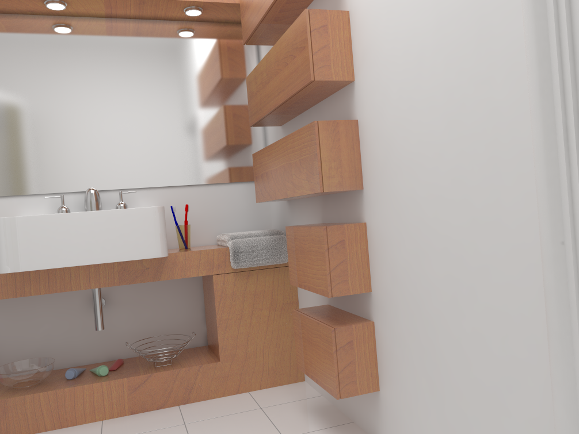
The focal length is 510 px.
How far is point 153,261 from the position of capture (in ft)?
7.68

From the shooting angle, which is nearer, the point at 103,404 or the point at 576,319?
the point at 576,319

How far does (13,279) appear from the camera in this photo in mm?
2160

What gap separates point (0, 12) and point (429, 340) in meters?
2.45

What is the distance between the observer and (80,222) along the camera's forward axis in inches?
81.5

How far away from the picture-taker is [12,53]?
249 centimetres

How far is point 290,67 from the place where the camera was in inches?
75.3

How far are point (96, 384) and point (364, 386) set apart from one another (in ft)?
4.01

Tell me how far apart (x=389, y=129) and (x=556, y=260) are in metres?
0.75

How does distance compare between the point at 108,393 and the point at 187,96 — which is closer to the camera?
the point at 108,393

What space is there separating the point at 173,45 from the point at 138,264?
3.97 feet

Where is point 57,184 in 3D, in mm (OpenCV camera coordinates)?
(-1155, -160, 2540)

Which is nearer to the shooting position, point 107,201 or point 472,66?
point 472,66

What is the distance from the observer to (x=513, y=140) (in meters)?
1.10

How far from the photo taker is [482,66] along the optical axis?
1173mm

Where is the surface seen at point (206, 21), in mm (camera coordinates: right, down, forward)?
(-450, -1067, 2781)

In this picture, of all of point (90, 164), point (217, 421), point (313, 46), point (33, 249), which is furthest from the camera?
point (90, 164)

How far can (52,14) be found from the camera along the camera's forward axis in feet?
8.29

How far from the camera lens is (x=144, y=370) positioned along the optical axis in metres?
2.39

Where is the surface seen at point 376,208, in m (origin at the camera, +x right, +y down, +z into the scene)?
(0.29, -0.03, 1.71)

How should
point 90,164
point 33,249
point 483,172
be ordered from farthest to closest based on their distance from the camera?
point 90,164
point 33,249
point 483,172

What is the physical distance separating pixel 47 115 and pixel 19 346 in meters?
1.14

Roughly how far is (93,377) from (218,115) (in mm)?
1462
